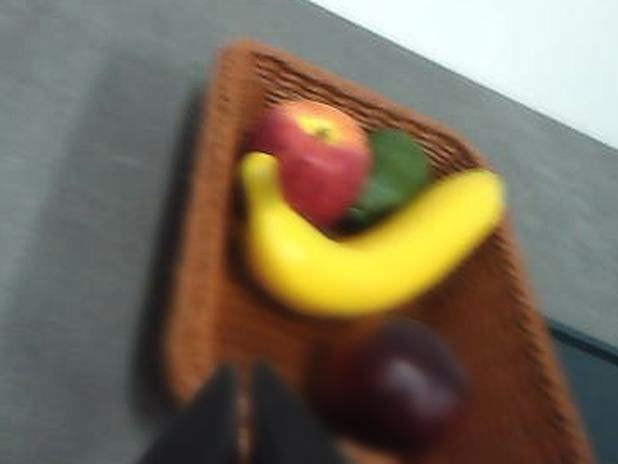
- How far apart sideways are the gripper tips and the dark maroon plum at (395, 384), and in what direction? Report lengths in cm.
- Right by 6.1 centimetres.
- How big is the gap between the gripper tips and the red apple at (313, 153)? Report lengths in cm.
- 27.7 centimetres.
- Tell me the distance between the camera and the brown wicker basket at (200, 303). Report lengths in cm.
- 29.4 centimetres.
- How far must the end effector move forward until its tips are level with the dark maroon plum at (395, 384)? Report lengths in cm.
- 16.7 centimetres.
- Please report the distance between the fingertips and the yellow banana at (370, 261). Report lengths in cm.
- 26.8 centimetres.
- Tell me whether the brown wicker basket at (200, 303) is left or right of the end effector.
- Left.
